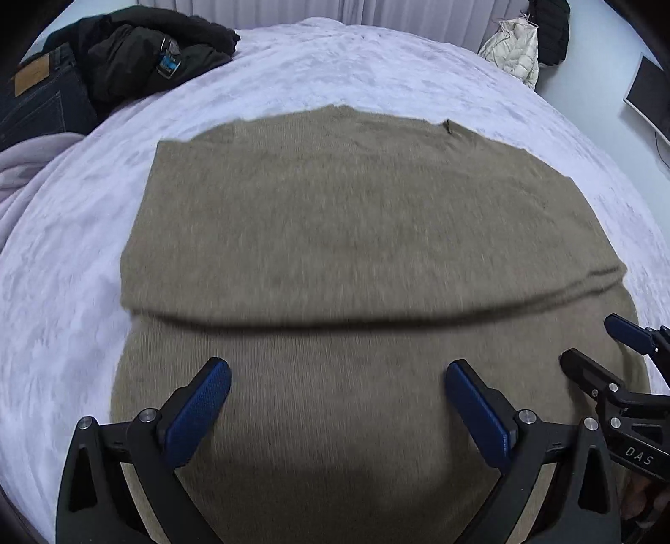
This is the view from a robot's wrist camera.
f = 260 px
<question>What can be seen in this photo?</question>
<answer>A folded brown knit garment on a pale bed, dark clothing, curtains, hanging items, a wall screen and black and blue grippers.</answer>
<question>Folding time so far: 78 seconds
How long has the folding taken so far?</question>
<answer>78 seconds</answer>
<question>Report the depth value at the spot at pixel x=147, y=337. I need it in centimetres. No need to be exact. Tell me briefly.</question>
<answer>The spot at pixel x=147, y=337 sits 10 centimetres from the camera.</answer>
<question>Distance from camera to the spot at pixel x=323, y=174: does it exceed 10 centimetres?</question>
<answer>Yes</answer>
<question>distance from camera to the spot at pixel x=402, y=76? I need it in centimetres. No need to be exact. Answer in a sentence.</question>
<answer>The photo places the spot at pixel x=402, y=76 at a depth of 35 centimetres.</answer>
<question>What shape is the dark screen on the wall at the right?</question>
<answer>Rectangular</answer>
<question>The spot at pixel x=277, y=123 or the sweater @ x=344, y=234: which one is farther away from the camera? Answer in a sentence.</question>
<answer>Of the pair the spot at pixel x=277, y=123 and the sweater @ x=344, y=234, the one farther out is the spot at pixel x=277, y=123.</answer>
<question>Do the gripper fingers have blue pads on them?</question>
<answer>Yes, they do</answer>
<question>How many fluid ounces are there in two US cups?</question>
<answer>There are 16 US fluid ounces in two US cups.</answer>
